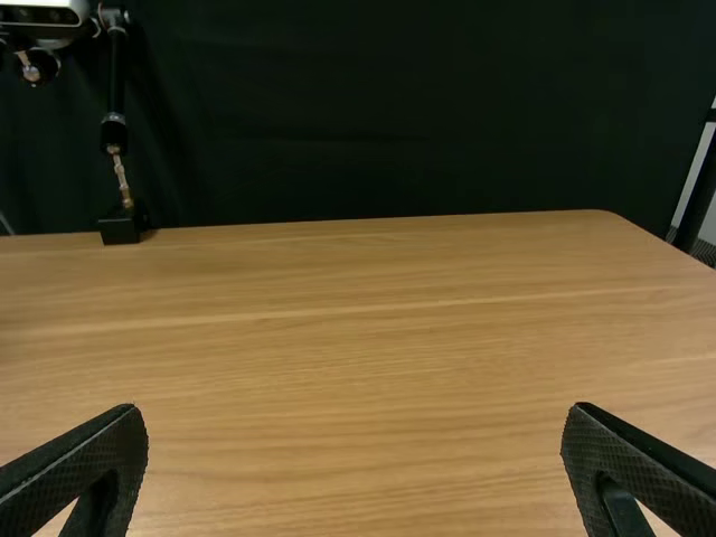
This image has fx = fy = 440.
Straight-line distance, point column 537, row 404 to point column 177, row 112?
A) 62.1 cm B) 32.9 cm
A)
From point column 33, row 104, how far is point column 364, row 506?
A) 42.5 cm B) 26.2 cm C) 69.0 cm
C)
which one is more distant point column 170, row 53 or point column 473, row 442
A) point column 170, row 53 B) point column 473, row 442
A)
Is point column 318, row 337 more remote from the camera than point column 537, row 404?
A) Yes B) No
A)
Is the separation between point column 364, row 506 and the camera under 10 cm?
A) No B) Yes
A)
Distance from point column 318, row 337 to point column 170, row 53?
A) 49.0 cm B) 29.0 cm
A)
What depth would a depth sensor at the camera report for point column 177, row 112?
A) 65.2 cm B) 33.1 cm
A)
